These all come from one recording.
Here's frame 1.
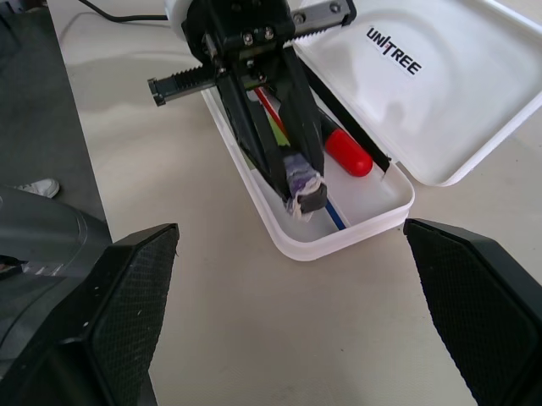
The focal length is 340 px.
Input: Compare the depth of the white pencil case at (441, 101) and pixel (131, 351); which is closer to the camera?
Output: pixel (131, 351)
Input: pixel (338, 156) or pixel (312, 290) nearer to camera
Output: pixel (312, 290)
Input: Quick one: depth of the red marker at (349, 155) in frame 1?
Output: 21.8 cm
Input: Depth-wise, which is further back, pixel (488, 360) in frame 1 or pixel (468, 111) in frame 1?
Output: pixel (468, 111) in frame 1
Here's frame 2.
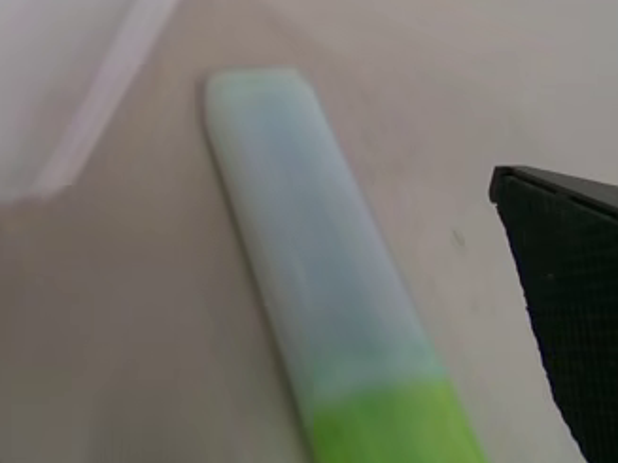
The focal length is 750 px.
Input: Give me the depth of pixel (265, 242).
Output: 14.8 cm
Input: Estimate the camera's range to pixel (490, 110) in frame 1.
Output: 16.9 cm
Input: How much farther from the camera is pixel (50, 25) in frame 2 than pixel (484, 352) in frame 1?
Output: 5.2 cm
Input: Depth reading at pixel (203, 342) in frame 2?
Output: 14.0 cm
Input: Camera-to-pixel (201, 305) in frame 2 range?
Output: 14.5 cm
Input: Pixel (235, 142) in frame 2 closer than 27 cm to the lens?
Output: yes
